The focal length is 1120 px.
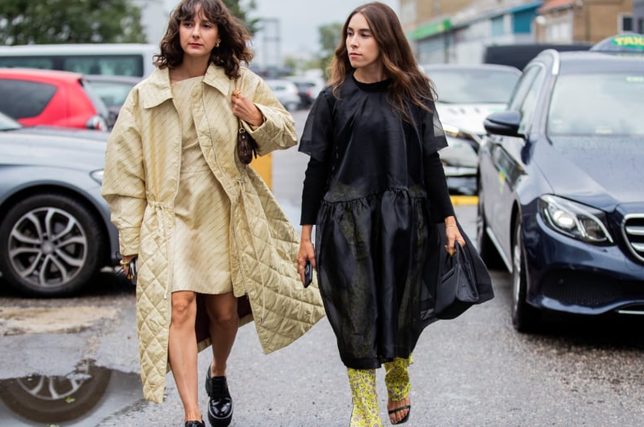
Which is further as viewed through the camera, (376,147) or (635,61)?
(635,61)

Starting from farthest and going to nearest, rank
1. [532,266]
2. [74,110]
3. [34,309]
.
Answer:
[74,110] > [34,309] > [532,266]

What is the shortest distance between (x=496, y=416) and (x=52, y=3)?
35.9 metres

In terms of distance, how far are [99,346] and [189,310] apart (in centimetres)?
201

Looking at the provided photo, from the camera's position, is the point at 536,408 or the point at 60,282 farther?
the point at 60,282

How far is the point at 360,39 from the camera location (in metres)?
4.23

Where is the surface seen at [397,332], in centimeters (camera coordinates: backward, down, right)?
(-429, 46, 29)

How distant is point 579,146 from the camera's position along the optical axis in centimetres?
668

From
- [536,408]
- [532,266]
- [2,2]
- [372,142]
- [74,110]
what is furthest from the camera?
[2,2]

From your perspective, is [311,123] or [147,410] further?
[147,410]

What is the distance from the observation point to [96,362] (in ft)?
19.5

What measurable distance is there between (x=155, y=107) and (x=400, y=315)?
1.27m

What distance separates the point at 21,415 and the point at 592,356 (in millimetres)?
2979

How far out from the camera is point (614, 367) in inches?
228

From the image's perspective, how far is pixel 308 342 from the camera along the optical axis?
6.47 metres

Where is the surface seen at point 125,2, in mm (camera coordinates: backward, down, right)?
(-42447, -7973, -7433)

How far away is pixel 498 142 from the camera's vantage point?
8.08 m

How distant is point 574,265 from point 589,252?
103 millimetres

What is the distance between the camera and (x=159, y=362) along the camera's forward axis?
4.37 m

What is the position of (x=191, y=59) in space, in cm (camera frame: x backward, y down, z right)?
(-452, -62, -53)

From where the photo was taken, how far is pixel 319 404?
16.9 feet

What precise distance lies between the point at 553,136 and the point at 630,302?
1.42 m

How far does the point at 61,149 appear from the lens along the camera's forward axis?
7982mm
